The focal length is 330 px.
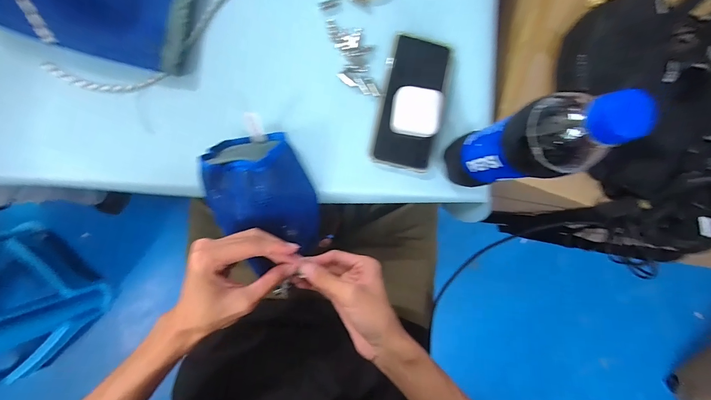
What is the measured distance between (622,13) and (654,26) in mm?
47

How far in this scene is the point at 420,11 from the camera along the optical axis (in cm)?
41.6

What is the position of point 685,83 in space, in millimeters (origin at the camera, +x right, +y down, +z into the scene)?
(423, -149, 417)

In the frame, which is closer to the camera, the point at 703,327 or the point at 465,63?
the point at 465,63

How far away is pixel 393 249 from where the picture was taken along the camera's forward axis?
1.721 feet

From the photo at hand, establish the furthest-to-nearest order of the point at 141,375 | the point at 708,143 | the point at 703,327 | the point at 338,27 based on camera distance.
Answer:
the point at 703,327
the point at 708,143
the point at 338,27
the point at 141,375

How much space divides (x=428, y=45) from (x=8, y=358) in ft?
4.882

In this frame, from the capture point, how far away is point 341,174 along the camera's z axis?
40.6 centimetres

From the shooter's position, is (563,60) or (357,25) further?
(563,60)

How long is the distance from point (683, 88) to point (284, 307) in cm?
59.7

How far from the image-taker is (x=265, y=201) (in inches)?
13.88

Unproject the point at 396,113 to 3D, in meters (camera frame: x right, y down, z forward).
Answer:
(0.049, -0.104, 0.393)

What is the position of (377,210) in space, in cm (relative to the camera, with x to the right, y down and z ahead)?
(3.8, 1.7, 56.1)

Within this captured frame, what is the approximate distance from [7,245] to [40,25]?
1010 millimetres

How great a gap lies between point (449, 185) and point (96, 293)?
117.4 centimetres

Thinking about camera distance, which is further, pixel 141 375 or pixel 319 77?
pixel 319 77

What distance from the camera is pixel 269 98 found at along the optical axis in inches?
15.96

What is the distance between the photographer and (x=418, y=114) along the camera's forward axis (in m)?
0.390

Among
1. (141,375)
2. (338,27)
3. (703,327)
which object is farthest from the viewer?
(703,327)

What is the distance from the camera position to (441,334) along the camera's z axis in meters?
1.612

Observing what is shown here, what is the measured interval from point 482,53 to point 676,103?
0.251 meters

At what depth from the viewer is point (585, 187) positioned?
1.631 feet

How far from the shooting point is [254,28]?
15.59 inches
